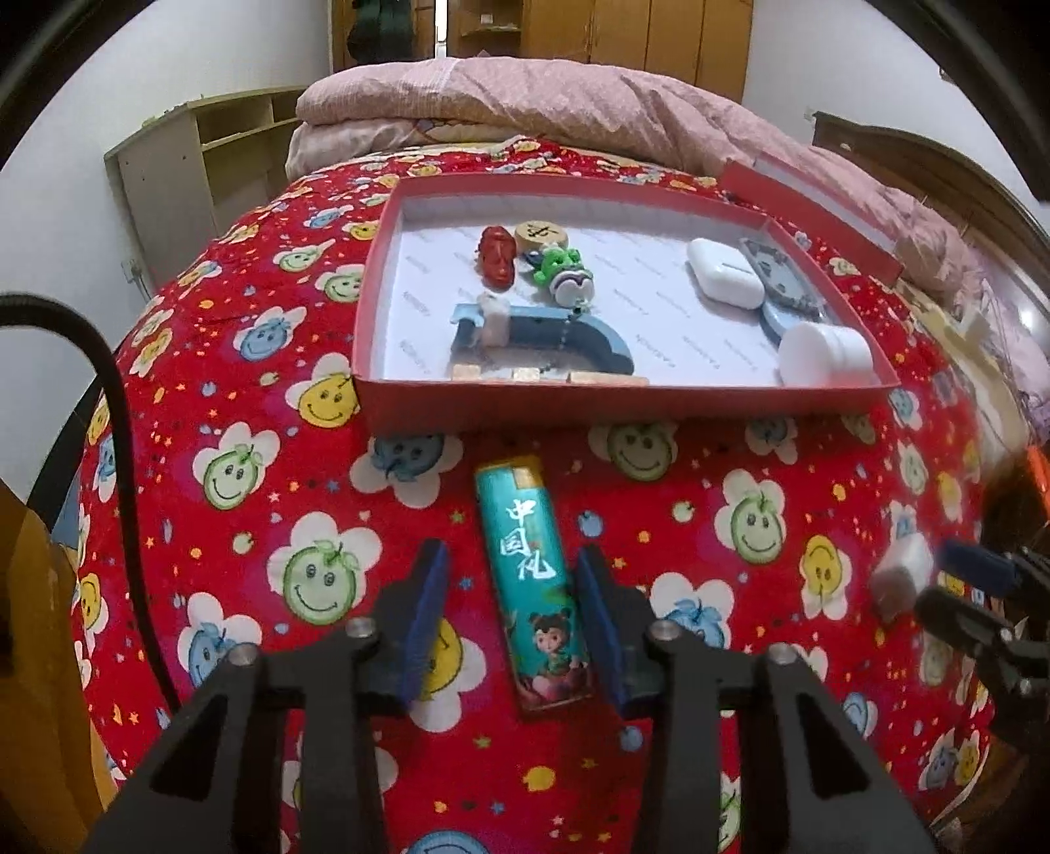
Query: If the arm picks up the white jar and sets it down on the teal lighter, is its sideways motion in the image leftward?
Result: Yes.
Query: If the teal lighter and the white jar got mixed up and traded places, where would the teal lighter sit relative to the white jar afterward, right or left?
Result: Right.
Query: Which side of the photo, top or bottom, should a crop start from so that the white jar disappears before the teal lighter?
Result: Top.
